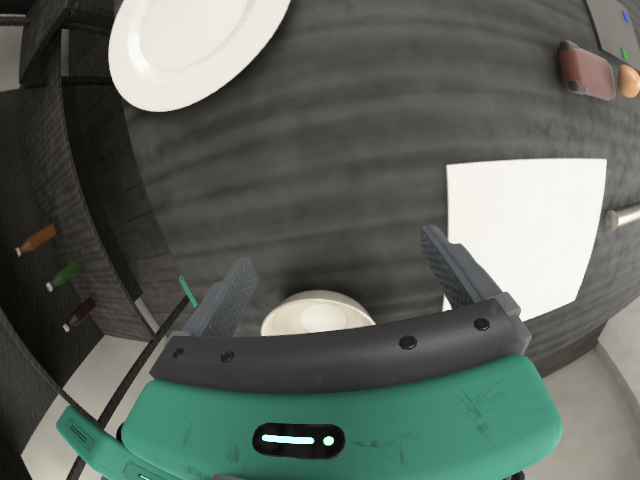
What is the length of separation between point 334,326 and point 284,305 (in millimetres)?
102

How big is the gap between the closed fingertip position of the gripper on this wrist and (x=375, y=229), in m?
0.124

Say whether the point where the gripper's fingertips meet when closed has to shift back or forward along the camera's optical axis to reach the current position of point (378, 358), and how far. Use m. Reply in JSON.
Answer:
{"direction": "back", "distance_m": 0.100}

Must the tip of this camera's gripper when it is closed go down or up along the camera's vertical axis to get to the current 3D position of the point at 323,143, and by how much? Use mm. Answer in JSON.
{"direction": "up", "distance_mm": 106}

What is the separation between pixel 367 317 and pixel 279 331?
132mm

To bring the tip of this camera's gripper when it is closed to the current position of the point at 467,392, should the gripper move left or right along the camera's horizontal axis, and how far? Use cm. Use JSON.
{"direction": "right", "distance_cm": 2.1}

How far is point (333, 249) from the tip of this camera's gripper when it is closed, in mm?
126

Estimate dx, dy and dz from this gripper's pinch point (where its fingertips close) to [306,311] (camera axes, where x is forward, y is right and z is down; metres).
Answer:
(0.162, -0.027, 0.086)

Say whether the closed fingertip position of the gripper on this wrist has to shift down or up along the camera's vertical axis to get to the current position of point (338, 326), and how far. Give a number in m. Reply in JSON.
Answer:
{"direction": "down", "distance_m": 0.111}

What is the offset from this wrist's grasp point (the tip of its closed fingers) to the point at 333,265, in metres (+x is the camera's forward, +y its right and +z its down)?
(0.135, 0.007, 0.021)

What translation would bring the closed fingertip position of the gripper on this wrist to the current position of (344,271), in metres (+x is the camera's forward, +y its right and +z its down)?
(0.137, 0.020, 0.028)

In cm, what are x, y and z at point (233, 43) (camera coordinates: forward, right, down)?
(17.3, -8.6, -19.4)

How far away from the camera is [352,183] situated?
24.3 centimetres

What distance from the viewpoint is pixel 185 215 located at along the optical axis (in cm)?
27.6

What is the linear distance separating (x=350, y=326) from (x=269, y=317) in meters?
0.115

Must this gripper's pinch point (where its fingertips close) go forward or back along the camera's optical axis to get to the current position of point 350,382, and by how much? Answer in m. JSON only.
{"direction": "back", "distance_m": 0.105}

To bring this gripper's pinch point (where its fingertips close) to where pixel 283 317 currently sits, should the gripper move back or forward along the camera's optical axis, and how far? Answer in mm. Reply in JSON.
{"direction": "forward", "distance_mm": 159}

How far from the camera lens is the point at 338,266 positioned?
0.287 meters

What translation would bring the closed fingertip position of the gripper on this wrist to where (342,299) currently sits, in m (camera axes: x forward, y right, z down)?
(0.106, 0.015, 0.055)

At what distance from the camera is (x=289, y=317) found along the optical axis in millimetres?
314
